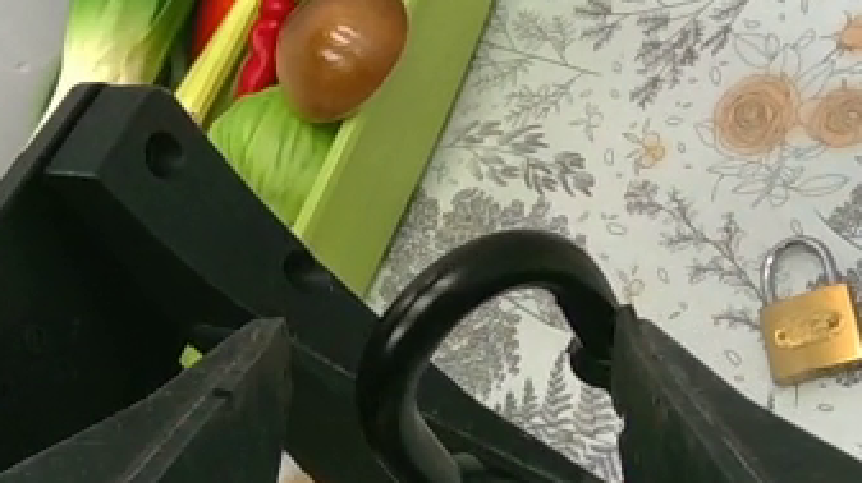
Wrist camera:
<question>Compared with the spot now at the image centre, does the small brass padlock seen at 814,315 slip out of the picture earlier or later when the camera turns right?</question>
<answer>Later</answer>
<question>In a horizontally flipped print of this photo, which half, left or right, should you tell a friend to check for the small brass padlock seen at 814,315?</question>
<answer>Left</answer>
